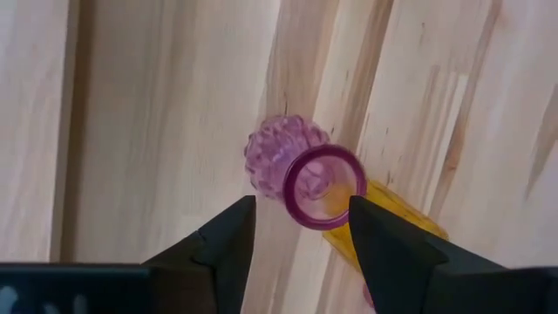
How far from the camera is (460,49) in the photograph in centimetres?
24.2

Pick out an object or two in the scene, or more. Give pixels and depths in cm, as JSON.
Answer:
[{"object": "table", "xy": [131, 113], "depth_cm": 20.1}, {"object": "pink vase", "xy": [300, 174], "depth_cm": 12.1}]

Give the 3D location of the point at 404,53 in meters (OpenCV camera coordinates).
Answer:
(0.103, -0.088, 0.233)

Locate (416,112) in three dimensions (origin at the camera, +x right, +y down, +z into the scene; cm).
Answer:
(11.8, -4.1, 24.4)

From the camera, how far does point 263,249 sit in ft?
0.79

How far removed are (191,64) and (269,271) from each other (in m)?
0.18

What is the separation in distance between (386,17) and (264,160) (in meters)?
0.16

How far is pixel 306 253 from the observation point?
248 mm

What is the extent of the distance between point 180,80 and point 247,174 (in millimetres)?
86

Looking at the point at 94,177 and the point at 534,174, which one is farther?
the point at 534,174

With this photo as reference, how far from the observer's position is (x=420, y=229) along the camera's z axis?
0.251 feet

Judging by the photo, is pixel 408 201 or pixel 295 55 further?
pixel 408 201

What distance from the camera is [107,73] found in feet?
0.64

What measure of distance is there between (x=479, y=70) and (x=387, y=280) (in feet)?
0.83

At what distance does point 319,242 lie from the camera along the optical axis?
24.8 cm

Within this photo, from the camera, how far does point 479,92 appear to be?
0.25 metres

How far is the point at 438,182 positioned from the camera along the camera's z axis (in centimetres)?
26.1

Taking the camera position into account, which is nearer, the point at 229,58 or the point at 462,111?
the point at 229,58
